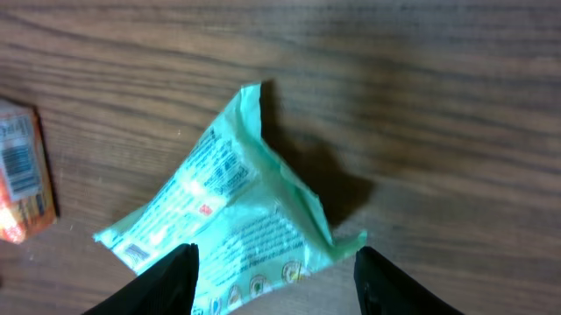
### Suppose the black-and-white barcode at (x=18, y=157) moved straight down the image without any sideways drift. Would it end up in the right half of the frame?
no

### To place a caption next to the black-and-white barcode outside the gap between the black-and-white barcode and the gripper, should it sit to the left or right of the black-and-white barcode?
left

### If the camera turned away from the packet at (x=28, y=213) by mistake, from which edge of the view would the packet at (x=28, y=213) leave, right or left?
left

